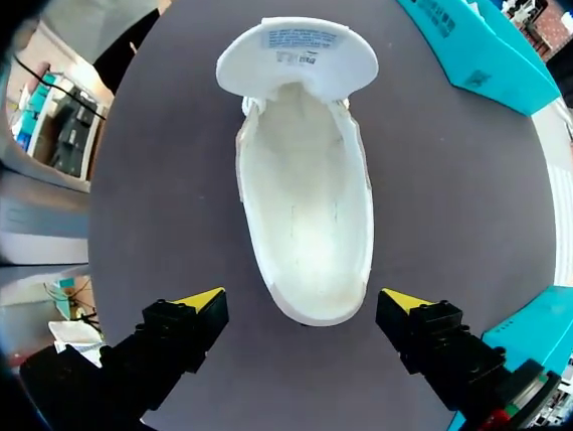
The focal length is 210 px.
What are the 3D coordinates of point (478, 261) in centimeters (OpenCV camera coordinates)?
(25.6, 6.3, 19.3)

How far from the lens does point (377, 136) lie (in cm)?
22.4

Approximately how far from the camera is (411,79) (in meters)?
0.229

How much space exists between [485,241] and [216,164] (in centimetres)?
37.1

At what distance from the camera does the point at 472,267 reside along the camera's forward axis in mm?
193

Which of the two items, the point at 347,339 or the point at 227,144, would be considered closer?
the point at 347,339

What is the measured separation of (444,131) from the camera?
21.6cm

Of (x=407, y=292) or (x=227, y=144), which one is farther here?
(x=227, y=144)

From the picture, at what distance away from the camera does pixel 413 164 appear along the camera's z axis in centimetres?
21.6

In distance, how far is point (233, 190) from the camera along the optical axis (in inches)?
9.11

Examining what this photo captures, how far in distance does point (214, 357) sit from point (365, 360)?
185 mm

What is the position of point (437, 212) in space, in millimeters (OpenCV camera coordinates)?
(180, -3, 207)

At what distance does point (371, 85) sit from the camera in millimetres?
232

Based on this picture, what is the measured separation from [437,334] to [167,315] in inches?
4.10

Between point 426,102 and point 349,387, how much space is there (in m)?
0.402

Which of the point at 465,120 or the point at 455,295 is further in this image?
the point at 465,120

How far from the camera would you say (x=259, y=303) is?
21.5 centimetres
